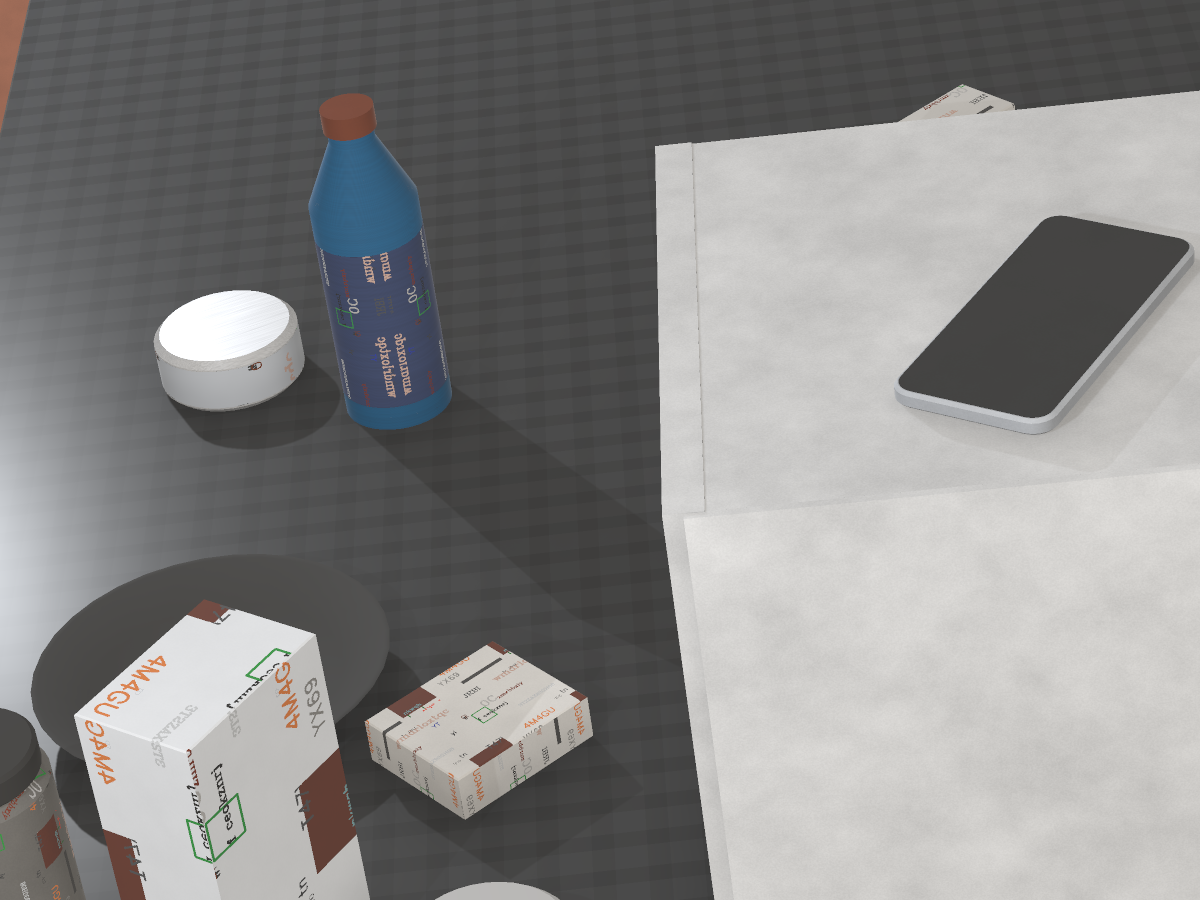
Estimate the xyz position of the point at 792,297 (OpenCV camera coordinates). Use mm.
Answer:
(84, -66, 1597)

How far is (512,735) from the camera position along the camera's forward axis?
1.803 meters

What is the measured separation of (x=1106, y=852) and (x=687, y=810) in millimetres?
277

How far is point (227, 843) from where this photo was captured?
1.598 meters

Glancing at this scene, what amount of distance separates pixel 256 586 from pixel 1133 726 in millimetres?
591

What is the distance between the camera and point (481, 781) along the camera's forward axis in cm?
179.1

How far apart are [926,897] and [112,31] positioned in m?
1.196

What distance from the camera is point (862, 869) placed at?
1570 mm

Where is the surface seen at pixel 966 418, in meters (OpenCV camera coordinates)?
(0.150, -0.013, 1.499)

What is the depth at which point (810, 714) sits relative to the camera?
59.95 inches

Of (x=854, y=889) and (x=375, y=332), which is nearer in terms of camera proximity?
(x=854, y=889)

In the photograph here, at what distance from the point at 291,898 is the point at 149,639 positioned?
0.322 m

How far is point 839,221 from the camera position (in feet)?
5.400

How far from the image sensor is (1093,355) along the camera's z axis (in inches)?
59.66

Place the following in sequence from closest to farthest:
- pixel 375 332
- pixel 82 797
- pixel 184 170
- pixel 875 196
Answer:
pixel 875 196
pixel 82 797
pixel 375 332
pixel 184 170

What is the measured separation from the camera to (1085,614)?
4.900 ft

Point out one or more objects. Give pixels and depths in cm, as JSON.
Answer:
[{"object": "box", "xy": [479, 729], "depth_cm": 181.0}, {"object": "phone", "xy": [1045, 324], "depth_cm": 153.9}]

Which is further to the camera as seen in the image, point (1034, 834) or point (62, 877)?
point (62, 877)
